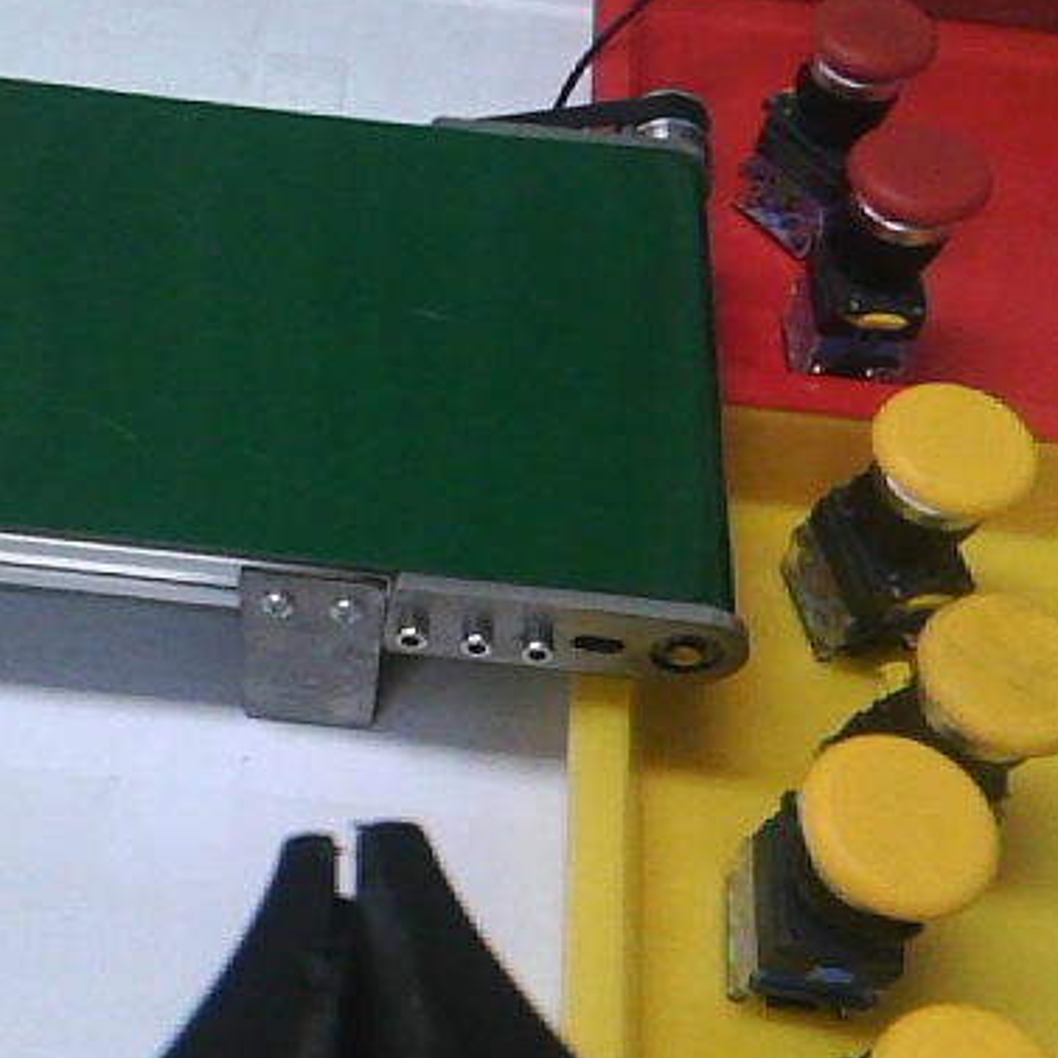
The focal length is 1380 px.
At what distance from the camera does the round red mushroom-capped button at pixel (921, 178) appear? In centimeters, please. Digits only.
37.4

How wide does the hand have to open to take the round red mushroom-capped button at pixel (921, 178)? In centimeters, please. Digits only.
3.7

